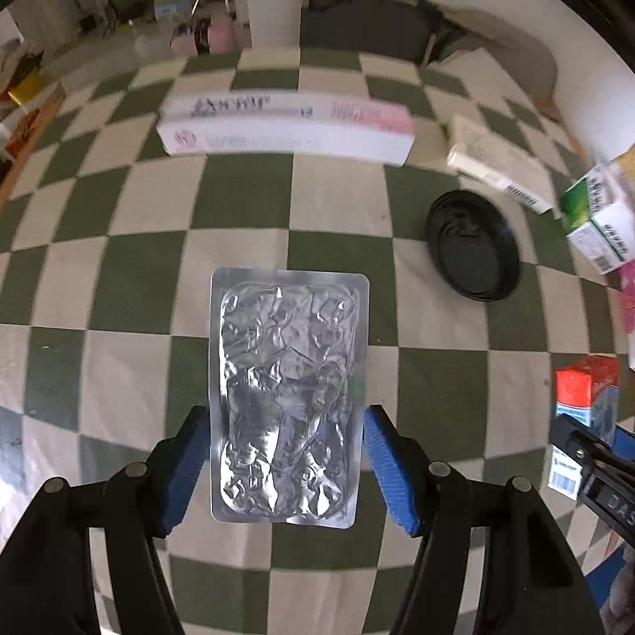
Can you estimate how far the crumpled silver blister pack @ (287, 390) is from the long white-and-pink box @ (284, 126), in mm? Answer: 225
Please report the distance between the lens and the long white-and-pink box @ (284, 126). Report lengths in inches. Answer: 8.6
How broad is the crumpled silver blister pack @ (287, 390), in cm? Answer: 7.0
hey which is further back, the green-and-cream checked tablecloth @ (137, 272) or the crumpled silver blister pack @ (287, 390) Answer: green-and-cream checked tablecloth
